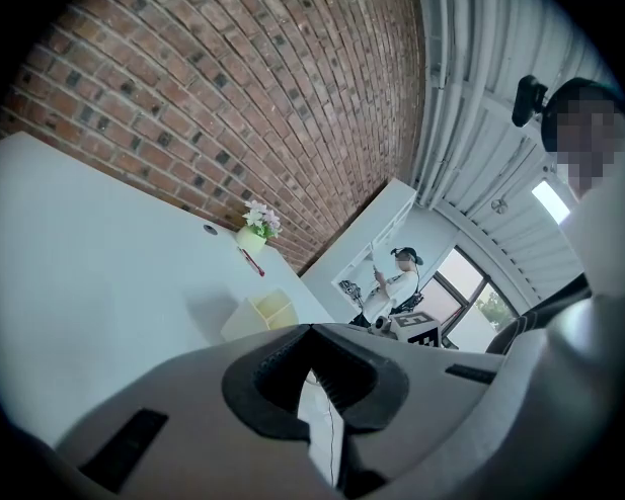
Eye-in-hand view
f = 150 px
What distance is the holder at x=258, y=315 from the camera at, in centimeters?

21.2cm

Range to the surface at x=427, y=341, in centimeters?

14.9cm

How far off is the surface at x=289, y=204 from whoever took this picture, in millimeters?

795mm

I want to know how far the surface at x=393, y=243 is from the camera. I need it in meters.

2.243m

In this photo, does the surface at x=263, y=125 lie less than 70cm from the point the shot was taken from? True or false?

true

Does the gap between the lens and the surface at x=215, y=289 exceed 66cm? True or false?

false

